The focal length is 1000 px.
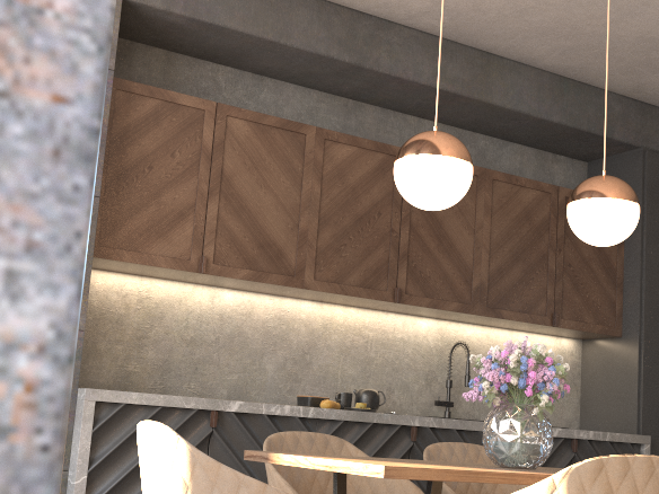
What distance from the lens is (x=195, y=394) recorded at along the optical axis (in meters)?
5.10

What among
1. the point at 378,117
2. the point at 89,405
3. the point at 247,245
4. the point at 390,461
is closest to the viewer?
the point at 390,461

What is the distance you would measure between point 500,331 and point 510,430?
128 inches

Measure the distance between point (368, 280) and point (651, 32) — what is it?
2003mm

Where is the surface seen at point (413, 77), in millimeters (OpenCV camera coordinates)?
(458, -924, 5438)

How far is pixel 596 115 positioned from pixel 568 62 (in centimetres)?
48

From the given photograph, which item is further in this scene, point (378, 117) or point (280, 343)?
point (378, 117)

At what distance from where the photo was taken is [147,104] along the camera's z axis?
480cm

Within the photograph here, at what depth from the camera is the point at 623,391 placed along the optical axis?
6.09 m

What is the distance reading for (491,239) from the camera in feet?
18.9

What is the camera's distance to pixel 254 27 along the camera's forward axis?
4986 millimetres

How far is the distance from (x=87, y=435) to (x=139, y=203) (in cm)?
113

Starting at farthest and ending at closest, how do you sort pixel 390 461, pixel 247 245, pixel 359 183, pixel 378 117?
pixel 378 117 → pixel 359 183 → pixel 247 245 → pixel 390 461

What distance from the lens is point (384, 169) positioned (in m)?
5.44

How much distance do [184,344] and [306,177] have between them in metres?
1.06

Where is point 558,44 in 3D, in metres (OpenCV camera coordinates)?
(1.27, -1.13, 5.55)

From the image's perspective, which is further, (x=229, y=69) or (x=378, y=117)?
(x=378, y=117)

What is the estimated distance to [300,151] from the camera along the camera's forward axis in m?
5.19

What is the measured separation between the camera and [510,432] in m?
2.92

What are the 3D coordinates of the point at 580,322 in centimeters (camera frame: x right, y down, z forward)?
(152, 46, 601)

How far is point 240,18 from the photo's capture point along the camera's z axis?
4.95 m

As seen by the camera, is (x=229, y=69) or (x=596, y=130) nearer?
(x=229, y=69)

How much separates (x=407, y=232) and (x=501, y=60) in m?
1.19
